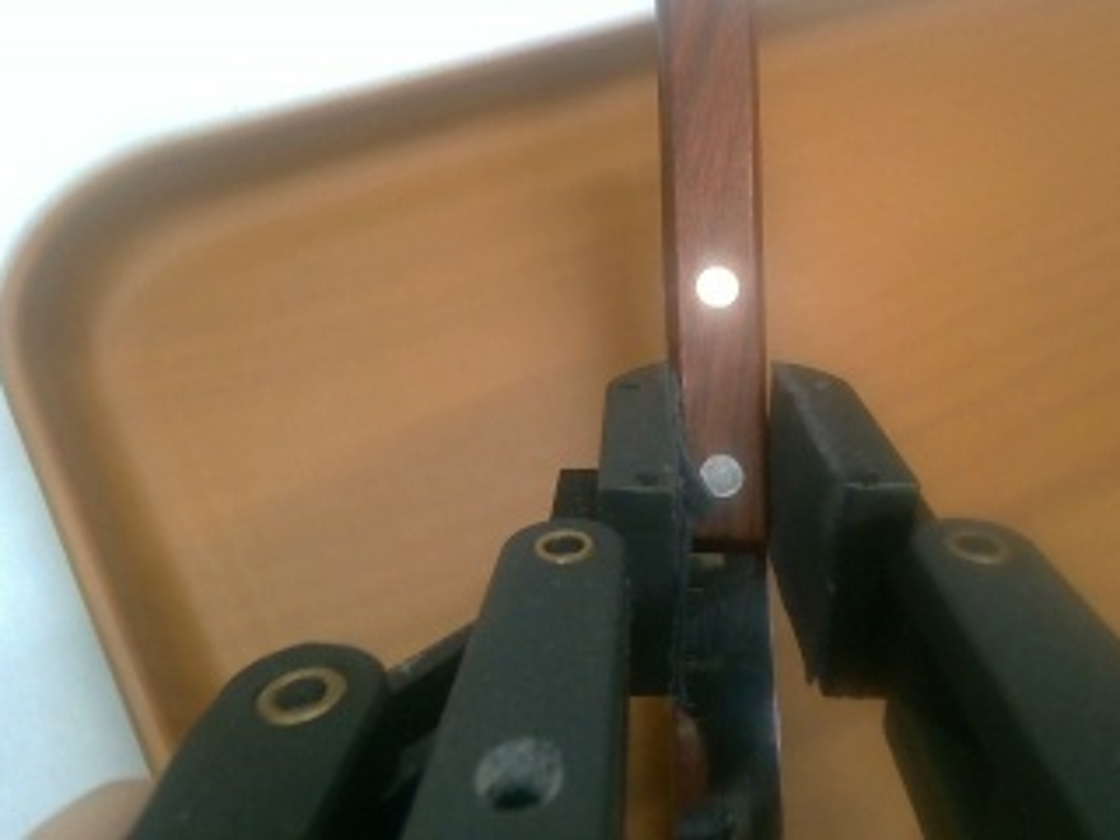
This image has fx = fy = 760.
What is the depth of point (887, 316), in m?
0.162
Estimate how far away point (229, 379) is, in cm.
12.3
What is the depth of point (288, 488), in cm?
11.9
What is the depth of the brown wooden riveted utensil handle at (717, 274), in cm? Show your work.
Real size: about 1.2 cm
Endpoints: (665, 276), (756, 273)
Apparent size = sqrt((756 - 665)^2 + (276 - 273)^2) = 91 px
Depth = focal length * real size / apparent size = 760 * 1.2 / 91 = 10.0 cm
